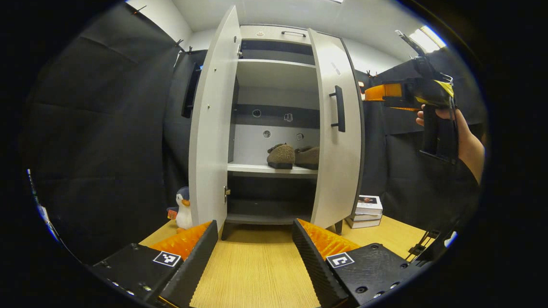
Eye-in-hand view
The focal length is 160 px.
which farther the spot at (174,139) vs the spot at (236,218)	the spot at (174,139)
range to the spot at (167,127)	74.3 cm
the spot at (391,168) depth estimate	103.8 cm
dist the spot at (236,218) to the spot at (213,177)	26.0 cm
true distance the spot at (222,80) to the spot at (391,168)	137.7 cm
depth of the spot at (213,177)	31.5 cm
